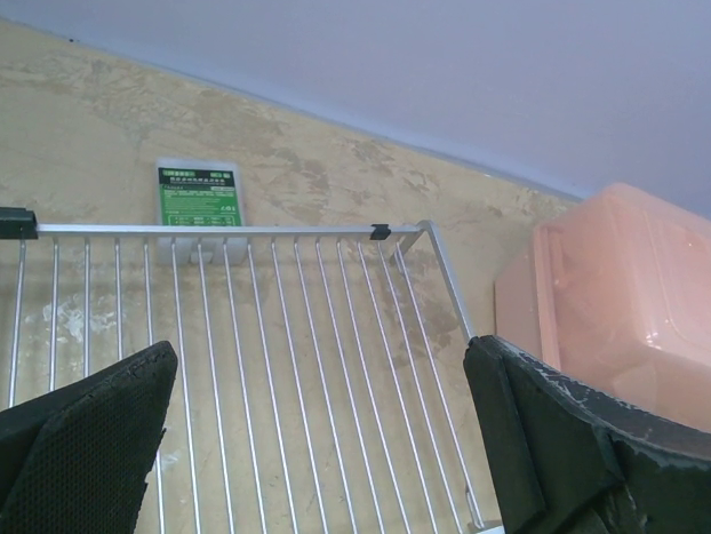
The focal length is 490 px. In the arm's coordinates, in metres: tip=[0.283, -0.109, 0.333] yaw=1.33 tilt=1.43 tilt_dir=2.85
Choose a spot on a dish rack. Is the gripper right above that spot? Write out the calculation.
Dish rack: pixel (312, 447)
Spot straight below the gripper: (198, 500)
Error right in the image ≈ 0.094 m
Error up in the image ≈ 0.050 m
Image right, in the arm's axes = (cos(yaw), sin(yaw)) = (cos(1.33), sin(1.33)) = (0.238, 0.971)
Image up, in the arm's axes = (-sin(yaw), cos(yaw)) = (-0.971, 0.238)
Move = error right * image right + error up * image up = 0.094 * (0.238, 0.971) + 0.050 * (-0.971, 0.238) = (-0.026, 0.103) m
Goal = tip + move = (0.283, -0.109) + (-0.026, 0.103) = (0.257, -0.006) m
Length of the move = sqrt((-0.026)^2 + 0.103^2) = 0.106 m
Lined up (within 0.02 m)? 0.106 >= 0.02, so no
